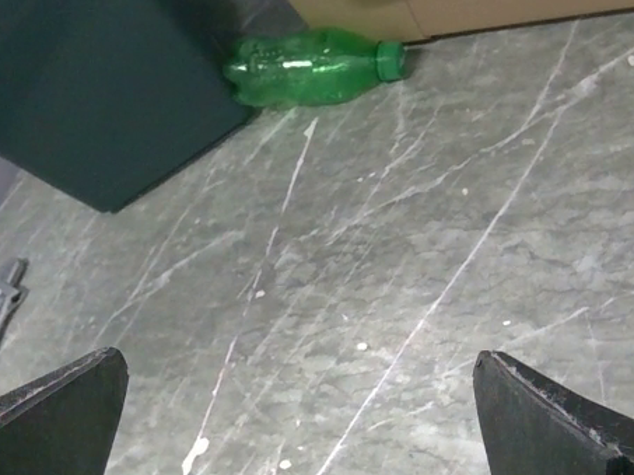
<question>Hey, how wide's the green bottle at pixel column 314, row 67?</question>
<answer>Maybe 6.3 cm.</answer>
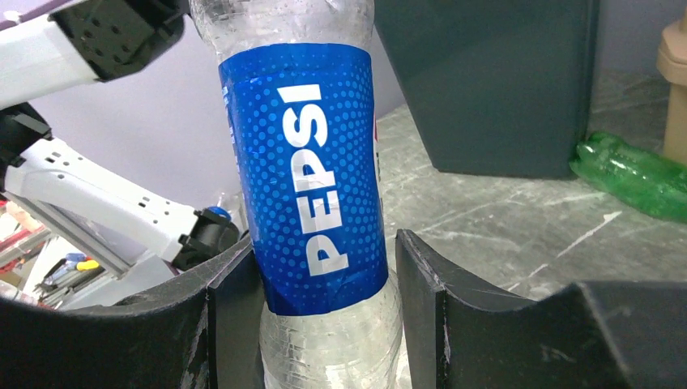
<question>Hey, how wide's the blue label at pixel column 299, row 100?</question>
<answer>Maybe 4.3 cm.</answer>
